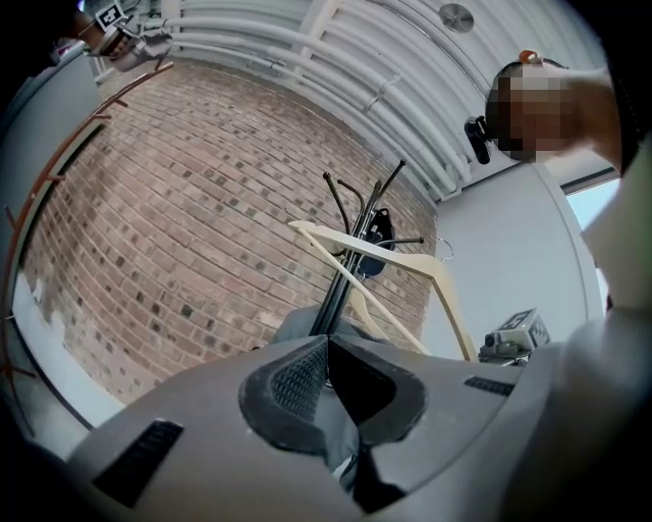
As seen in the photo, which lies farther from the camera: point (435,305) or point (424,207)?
point (424,207)
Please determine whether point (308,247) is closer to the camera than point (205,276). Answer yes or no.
No
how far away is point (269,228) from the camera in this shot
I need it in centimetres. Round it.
64
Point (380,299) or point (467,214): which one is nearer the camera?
point (380,299)
